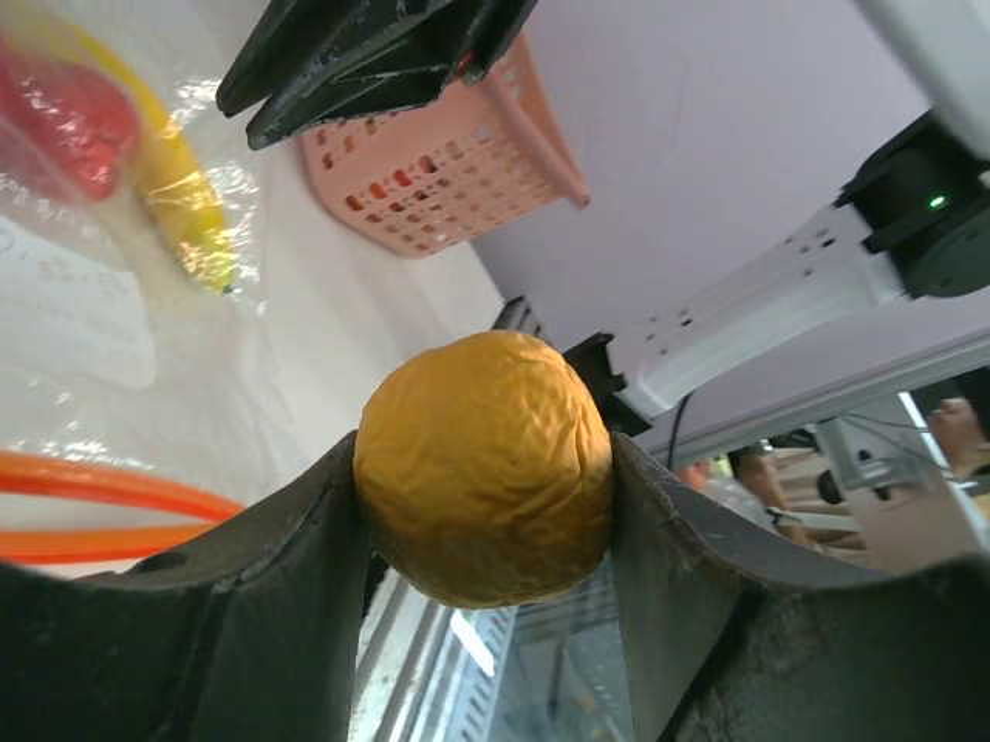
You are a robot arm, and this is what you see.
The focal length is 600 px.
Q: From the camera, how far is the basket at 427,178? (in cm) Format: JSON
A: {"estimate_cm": 44.5}
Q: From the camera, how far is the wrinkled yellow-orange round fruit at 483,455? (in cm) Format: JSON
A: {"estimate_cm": 10.7}
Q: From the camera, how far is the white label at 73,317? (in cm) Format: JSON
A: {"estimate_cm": 19.4}
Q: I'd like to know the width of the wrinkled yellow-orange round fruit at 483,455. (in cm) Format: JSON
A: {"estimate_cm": 5.0}
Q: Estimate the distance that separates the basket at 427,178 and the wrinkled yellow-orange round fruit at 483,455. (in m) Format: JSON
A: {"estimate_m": 0.377}
